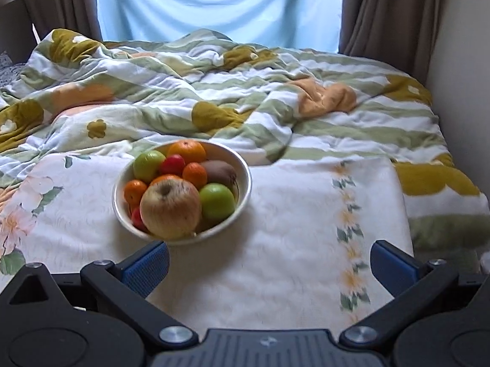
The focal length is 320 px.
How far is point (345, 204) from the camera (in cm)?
43.7
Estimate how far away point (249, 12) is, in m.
1.42
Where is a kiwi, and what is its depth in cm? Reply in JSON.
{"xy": [219, 173], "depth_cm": 41.8}
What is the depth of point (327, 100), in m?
0.95
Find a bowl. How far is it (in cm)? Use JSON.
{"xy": [217, 152], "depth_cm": 47.5}
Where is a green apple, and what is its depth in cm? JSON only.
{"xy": [217, 199], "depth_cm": 37.7}
